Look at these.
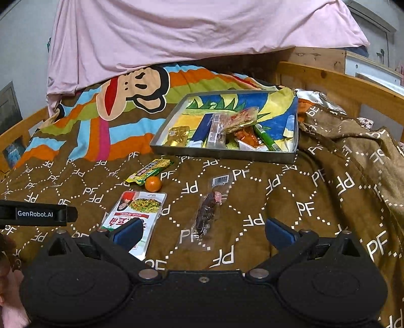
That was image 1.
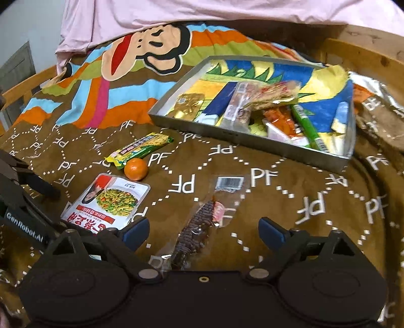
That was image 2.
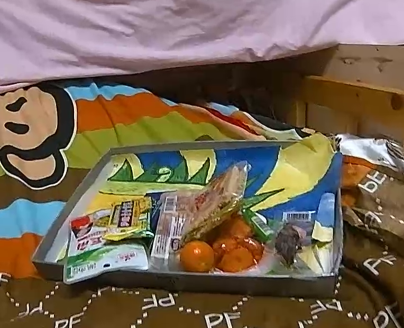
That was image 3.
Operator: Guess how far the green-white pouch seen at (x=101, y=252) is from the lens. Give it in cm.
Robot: 41.9 cm
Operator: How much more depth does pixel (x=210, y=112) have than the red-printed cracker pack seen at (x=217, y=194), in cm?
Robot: 31.5 cm
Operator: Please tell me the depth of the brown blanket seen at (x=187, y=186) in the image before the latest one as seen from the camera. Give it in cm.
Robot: 22.7 cm
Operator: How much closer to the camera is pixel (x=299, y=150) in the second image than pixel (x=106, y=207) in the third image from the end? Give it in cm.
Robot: 10.1 cm
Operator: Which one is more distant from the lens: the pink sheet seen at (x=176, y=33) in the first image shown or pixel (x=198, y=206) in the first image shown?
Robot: the pink sheet seen at (x=176, y=33) in the first image shown
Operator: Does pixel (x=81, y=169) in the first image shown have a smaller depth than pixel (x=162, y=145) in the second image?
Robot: no
